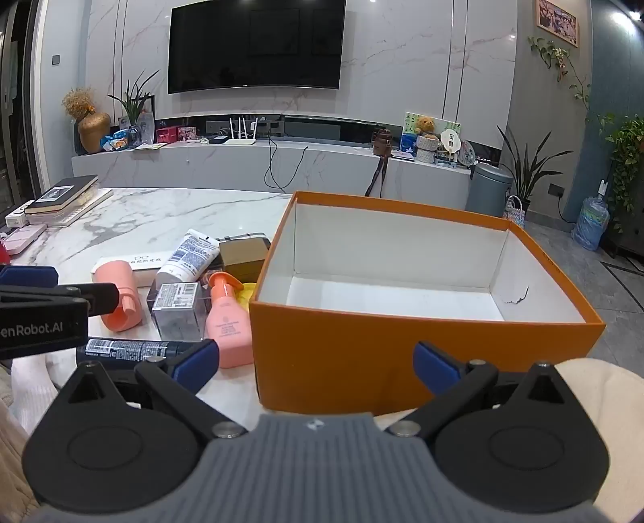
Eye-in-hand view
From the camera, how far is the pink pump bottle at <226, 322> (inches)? about 10.0 inches
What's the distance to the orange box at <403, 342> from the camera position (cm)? about 17.4 centimetres
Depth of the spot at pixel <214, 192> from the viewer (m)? about 0.672 metres
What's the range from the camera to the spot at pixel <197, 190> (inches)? about 26.6 inches
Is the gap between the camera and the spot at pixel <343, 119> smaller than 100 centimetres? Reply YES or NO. NO
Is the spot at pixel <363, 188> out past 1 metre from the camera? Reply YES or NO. YES
